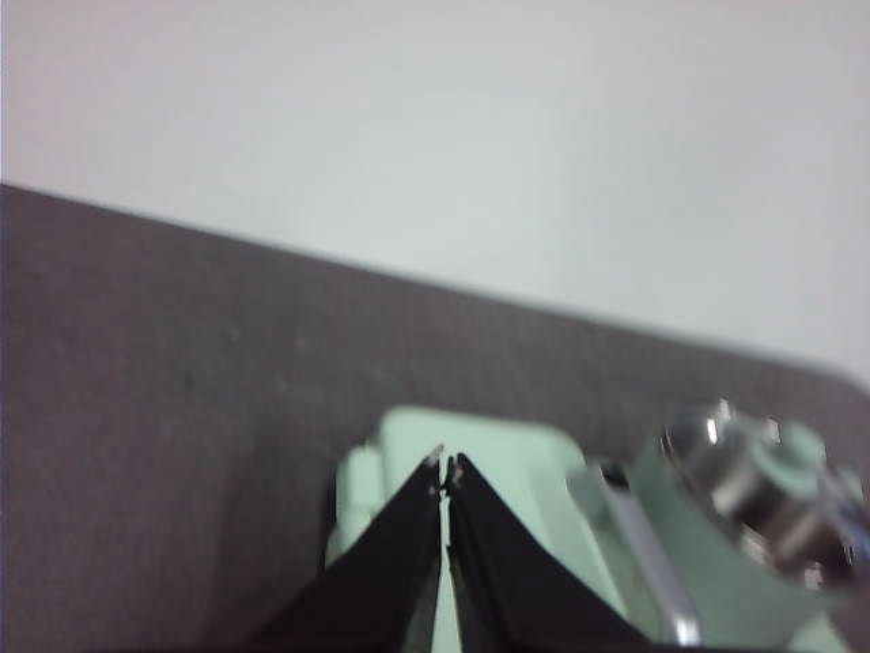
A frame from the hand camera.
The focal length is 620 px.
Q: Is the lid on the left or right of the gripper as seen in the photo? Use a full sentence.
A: Relative to my fingers, the lid is on my right.
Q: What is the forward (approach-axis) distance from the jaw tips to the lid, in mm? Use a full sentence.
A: Depth-wise, along the approach, the lid lies in front of the fingers by 280mm.
